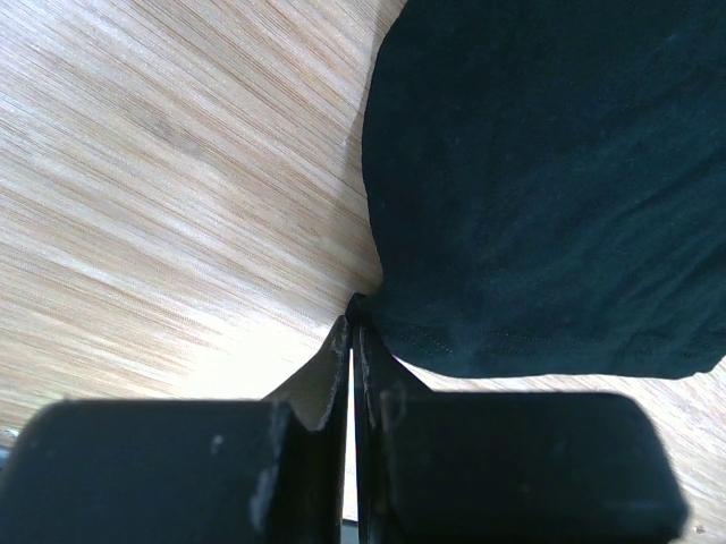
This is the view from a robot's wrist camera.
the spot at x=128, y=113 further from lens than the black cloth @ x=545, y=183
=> No.
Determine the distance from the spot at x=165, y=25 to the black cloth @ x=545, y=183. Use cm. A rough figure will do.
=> 10
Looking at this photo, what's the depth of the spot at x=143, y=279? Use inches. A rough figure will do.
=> 5
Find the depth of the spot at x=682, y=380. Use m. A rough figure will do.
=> 0.21
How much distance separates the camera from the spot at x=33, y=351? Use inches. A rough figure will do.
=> 6
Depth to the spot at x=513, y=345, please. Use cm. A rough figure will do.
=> 17
